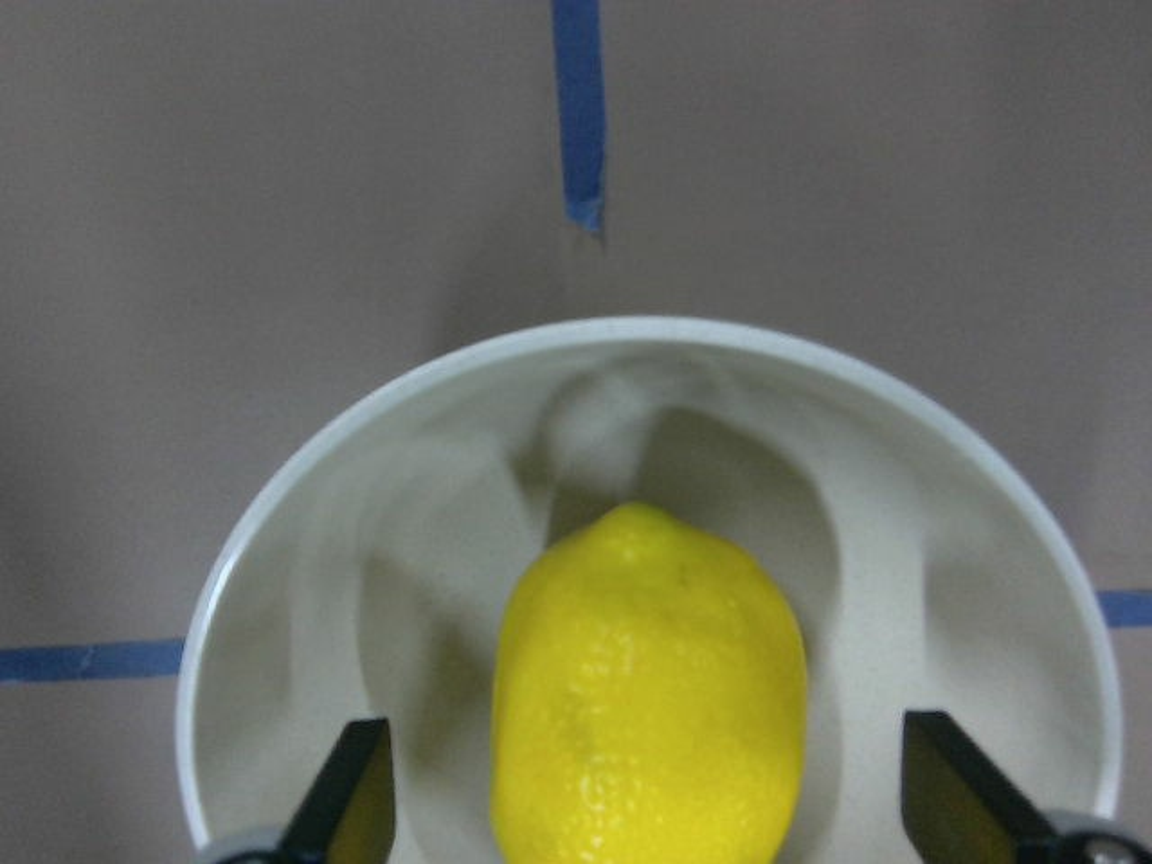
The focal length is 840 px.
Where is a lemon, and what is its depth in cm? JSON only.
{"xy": [650, 702], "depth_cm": 14.5}
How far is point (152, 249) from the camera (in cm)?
19.2
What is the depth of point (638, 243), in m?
0.185
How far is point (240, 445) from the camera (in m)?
0.202
